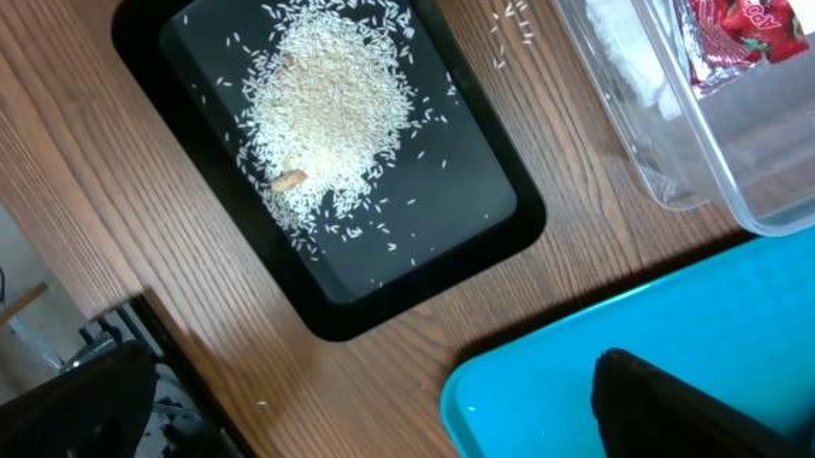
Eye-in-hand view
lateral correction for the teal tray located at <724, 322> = right
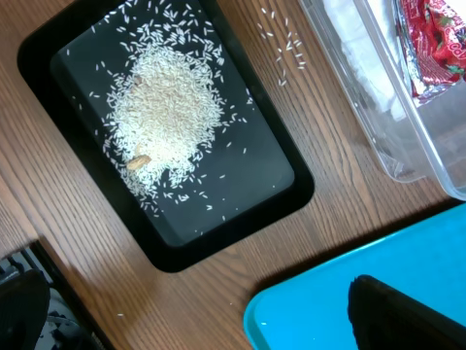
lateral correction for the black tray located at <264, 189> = right
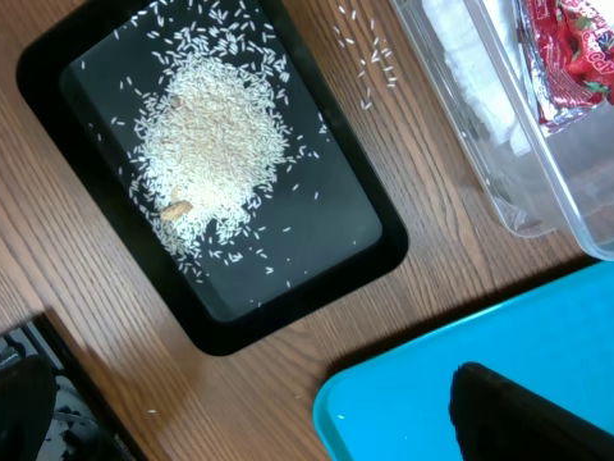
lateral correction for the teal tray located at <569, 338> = right
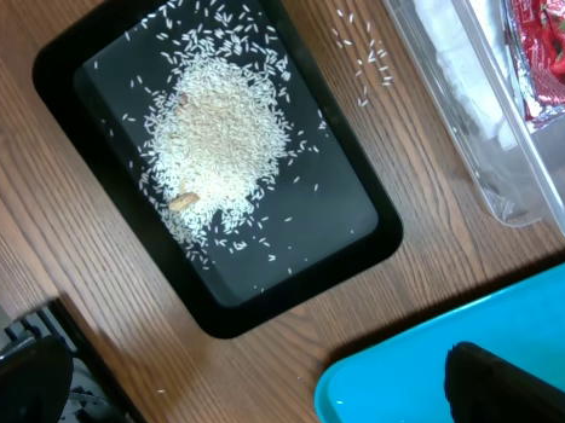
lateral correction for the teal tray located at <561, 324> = right
